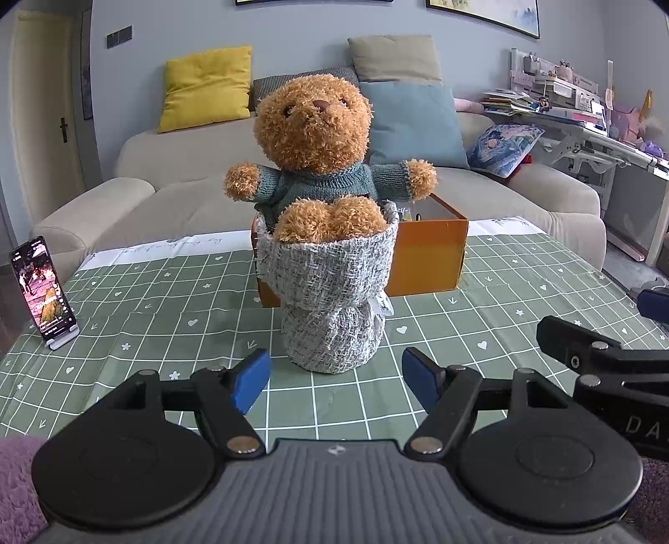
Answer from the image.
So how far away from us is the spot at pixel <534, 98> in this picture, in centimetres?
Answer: Close to 130.9 cm.
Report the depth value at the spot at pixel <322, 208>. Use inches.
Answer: 9.5 in or so.
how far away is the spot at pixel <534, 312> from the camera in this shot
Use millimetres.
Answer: Looks like 402 mm.
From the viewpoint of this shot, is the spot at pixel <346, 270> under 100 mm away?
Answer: no
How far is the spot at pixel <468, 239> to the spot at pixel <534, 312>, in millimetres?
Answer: approx 259 mm
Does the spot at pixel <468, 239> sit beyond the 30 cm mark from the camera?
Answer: yes
